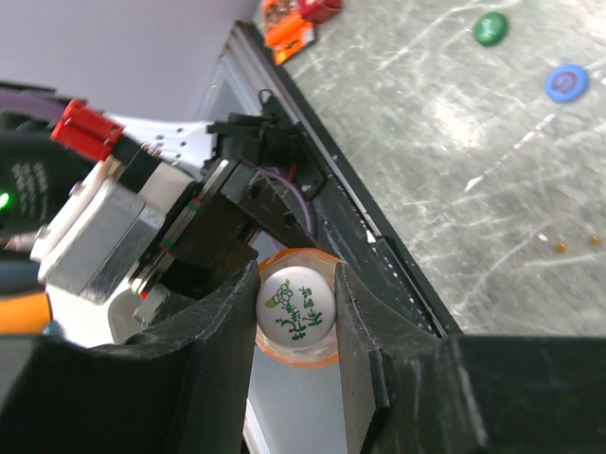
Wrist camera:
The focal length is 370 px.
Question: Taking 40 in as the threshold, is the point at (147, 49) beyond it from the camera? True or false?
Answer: false

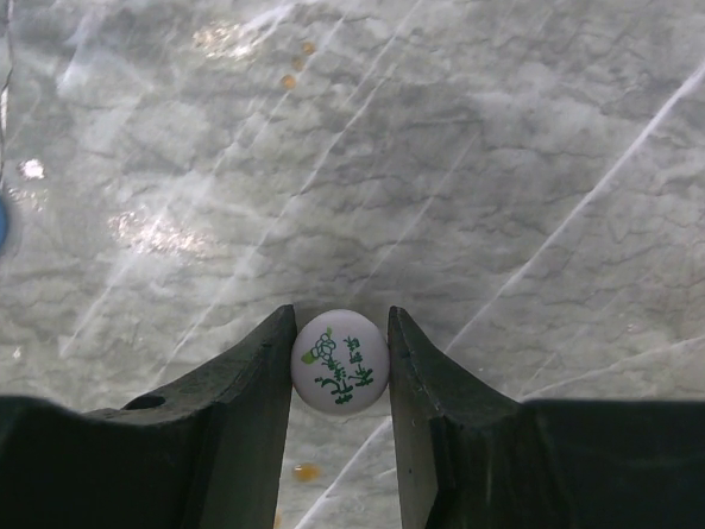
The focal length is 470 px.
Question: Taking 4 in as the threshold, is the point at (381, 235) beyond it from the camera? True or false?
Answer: true

